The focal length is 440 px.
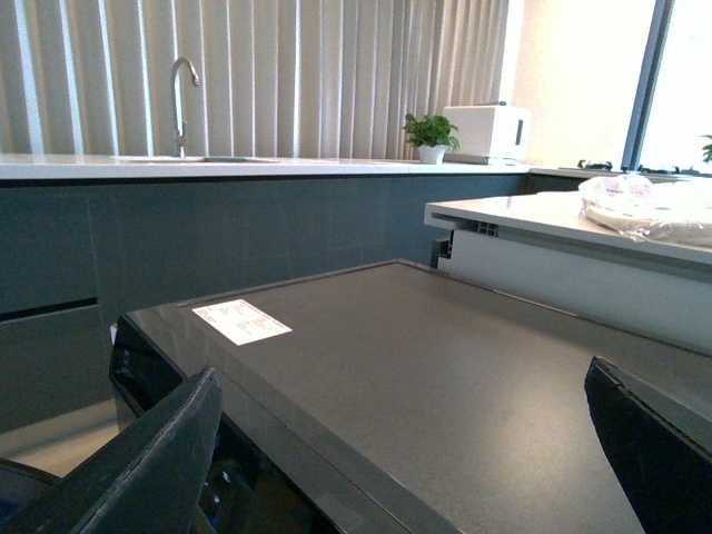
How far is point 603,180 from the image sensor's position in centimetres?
82.7

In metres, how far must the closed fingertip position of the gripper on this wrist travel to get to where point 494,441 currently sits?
0.29

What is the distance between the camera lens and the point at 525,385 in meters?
0.44

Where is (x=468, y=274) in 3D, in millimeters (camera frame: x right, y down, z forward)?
(211, 4, 834)

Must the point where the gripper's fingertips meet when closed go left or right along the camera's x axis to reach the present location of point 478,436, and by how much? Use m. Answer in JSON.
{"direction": "right", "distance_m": 0.090}

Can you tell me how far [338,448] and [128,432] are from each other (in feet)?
0.90

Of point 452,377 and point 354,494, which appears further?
point 452,377

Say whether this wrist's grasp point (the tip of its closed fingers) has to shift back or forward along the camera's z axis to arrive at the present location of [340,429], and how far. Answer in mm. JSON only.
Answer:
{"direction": "forward", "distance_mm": 250}

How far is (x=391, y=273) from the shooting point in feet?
2.67

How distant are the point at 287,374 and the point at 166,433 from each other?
1.203ft

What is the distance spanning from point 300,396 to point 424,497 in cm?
14.8

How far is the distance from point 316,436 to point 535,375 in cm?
25.1

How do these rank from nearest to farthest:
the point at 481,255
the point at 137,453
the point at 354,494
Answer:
the point at 137,453 → the point at 354,494 → the point at 481,255

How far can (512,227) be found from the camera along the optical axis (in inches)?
29.61

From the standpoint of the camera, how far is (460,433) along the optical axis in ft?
1.17

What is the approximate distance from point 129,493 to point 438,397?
37.0cm

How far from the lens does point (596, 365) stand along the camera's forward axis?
9.8 cm

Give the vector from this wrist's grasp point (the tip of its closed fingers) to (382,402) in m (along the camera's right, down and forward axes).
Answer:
(0.015, 0.093, 0.295)

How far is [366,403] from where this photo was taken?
39.1 centimetres

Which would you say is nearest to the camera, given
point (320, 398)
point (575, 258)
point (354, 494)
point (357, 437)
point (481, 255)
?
point (354, 494)

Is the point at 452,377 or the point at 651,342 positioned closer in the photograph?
the point at 452,377

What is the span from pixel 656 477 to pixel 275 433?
0.990ft

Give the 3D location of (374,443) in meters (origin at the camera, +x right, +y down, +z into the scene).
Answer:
(0.014, 0.131, 0.338)

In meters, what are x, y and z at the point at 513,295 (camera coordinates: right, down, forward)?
(0.255, 0.038, 0.721)

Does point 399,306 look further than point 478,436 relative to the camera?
Yes

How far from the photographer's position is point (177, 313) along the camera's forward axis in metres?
0.56

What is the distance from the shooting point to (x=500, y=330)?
0.57 metres
